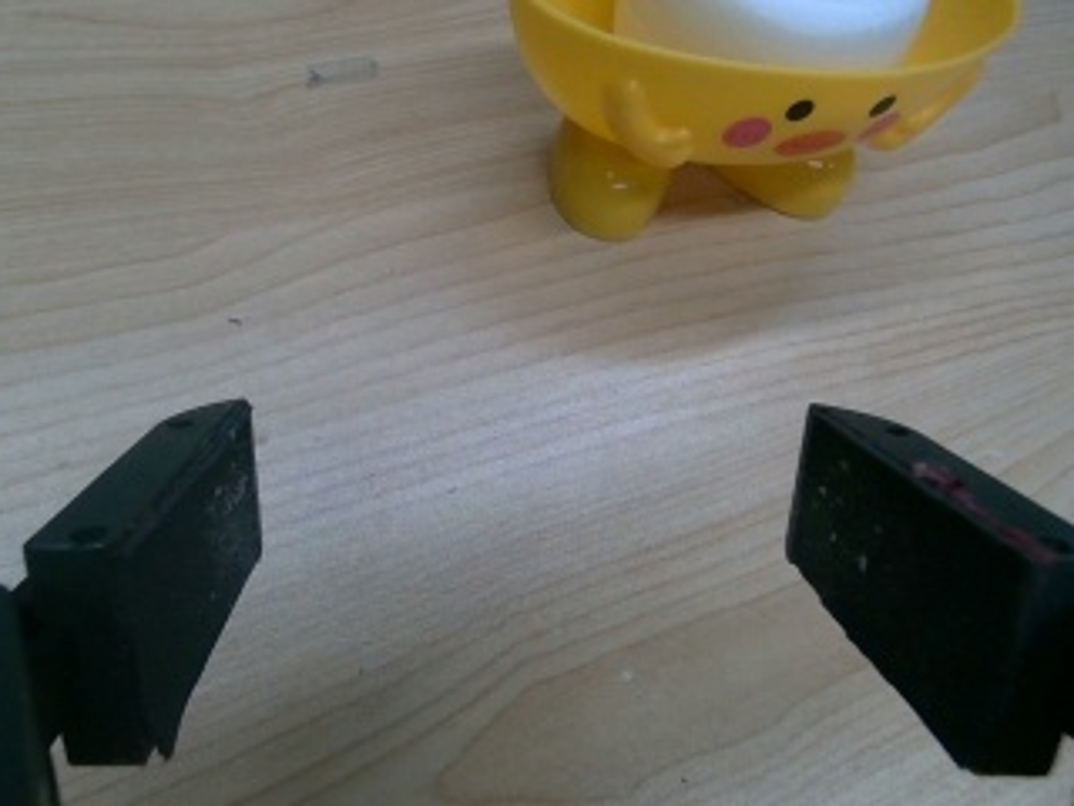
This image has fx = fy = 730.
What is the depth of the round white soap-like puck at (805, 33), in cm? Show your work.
True span ≈ 5.9 cm
Opposite edges: (625, 33), (914, 33)
Span in the image = 914 - 625 = 289 px
Distance = focal length × true span / span in the image = 730 × 5.9 / 289 = 14.9 cm
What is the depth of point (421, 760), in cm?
12.6
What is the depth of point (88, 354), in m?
0.156
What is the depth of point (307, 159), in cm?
19.3
